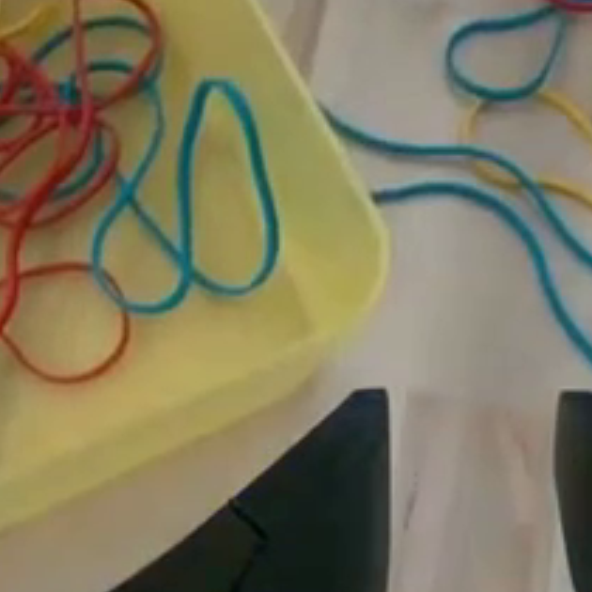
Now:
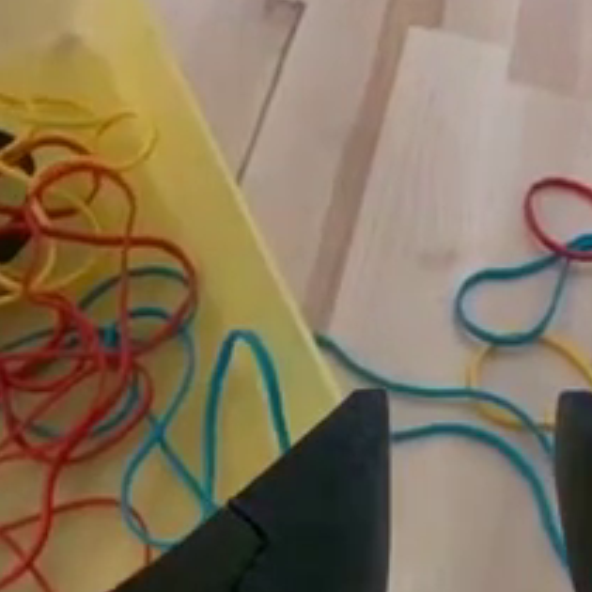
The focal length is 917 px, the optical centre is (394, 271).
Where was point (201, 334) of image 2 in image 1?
[169, 88]
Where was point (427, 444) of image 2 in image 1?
[419, 201]
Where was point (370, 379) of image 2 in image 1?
[355, 138]
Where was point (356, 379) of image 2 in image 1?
[340, 138]
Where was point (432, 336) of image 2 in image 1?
[421, 91]
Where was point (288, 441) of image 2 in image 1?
[271, 196]
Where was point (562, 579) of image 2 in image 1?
[560, 337]
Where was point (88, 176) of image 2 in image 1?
out of view
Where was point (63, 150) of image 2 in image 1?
out of view
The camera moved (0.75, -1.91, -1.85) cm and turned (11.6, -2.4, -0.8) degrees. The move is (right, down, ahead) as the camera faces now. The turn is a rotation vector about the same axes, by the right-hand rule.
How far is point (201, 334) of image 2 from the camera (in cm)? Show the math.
Match in image 1: (169, 88)
Lens distortion: small
With the camera's turn undone = (169, 88) rotated by (-11.6, 2.4, 0.8) degrees = (215, 274)
Parallax in y = 274 - 334 = -60 px
Pixels from centre = 274 - 271 = 3 px
Depth = (focal length · move down - pixels from centre · move ahead) / parallax = (917 · (-1.91) - 3 · (-1.85)) / (-60) = (-1751.47 - (-5.55)) / (-60) = -1745.92 / (-60) = 29.1 cm
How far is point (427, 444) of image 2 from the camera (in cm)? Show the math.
Match in image 1: (419, 201)
Lens distortion: small
With the camera's turn undone = (419, 201) rotated by (-11.6, 2.4, 0.8) degrees = (458, 388)
Parallax in y = 388 - 444 = -56 px
Pixels from centre = 388 - 271 = 117 px
Depth = (focal length · move down - pixels from centre · move ahead) / parallax = (917 · (-1.91) - 117 · (-1.85)) / (-56) = (-1751.47 - (-216.45)) / (-56) = -1535.02 / (-56) = 27.4 cm
